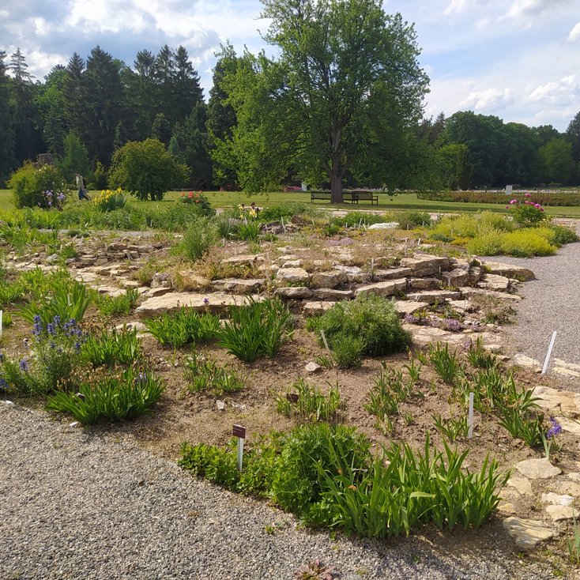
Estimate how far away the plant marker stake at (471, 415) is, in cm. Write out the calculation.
Edge pixels: (471, 391), (469, 438)
Real size: about 32.2 cm
Size in the image = sqrt((471 - 469)^2 + (438 - 391)^2) = 47 px
Focal length: about 500 px
Distance = focal length * real size / size in the image = 500 * 32.2 / 47 = 342.6 cm
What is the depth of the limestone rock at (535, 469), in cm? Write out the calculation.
Edge pixels: (516, 470), (560, 468)
Real size: about 27.5 cm
Size in the image = sqrt((560 - 516)^2 + (470 - 468)^2) = 44 px
Distance = focal length * real size / size in the image = 500 * 27.5 / 44 = 312.5 cm
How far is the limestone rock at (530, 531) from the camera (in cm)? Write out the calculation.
Edge pixels: (502, 524), (558, 533)
Real size: about 29.3 cm
Size in the image = sqrt((558 - 502)^2 + (533 - 524)^2) = 57 px
Distance = focal length * real size / size in the image = 500 * 29.3 / 57 = 257.0 cm
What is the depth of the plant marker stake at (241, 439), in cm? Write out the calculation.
Edge pixels: (239, 424), (239, 471)
Real size: about 28.6 cm
Size in the image = 471 - 424 = 47 px
Distance = focal length * real size / size in the image = 500 * 28.6 / 47 = 304.3 cm
